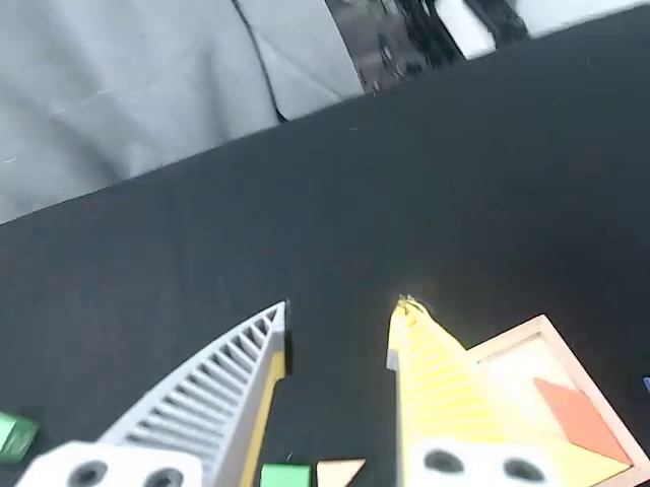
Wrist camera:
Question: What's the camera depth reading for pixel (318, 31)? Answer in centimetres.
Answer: 67.4

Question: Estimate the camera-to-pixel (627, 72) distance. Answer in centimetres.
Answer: 42.8

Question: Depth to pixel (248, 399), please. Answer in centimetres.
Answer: 9.2

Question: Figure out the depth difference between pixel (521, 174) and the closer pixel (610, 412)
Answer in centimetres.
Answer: 9.4

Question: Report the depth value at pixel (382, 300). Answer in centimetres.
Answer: 39.0

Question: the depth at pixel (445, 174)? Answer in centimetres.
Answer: 42.5

